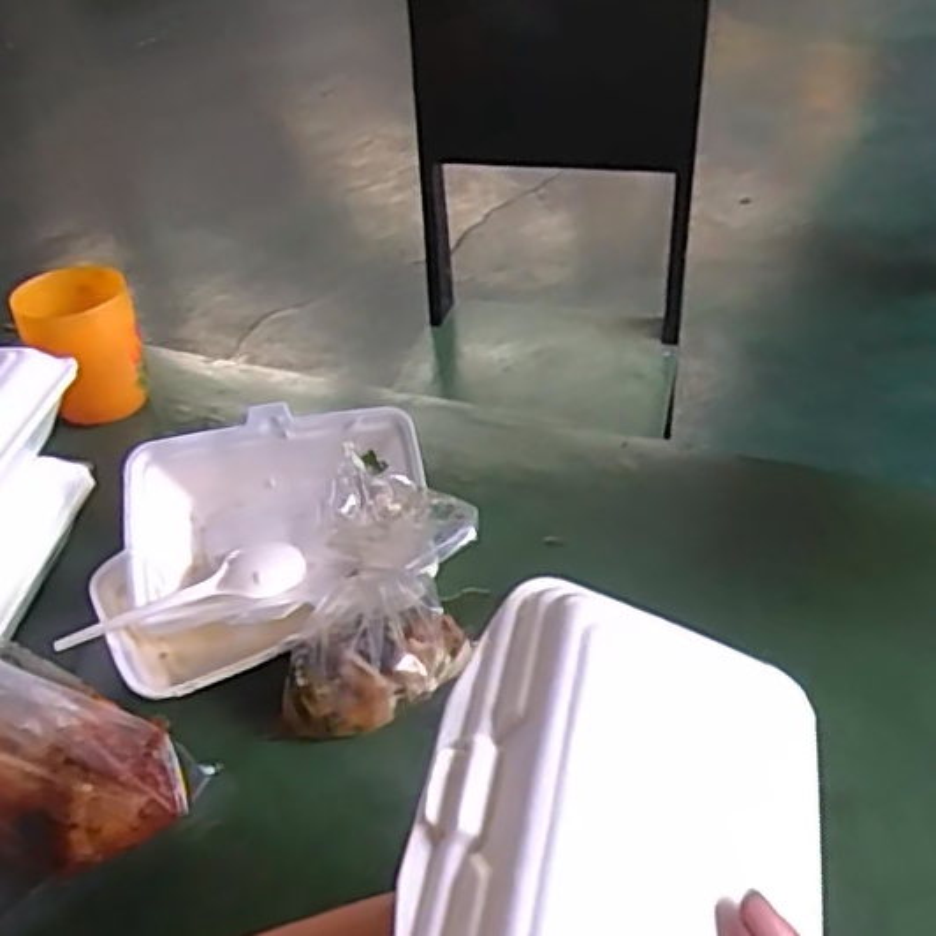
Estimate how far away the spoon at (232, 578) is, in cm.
57.3
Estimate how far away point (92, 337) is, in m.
0.719
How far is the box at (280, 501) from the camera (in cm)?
57.8
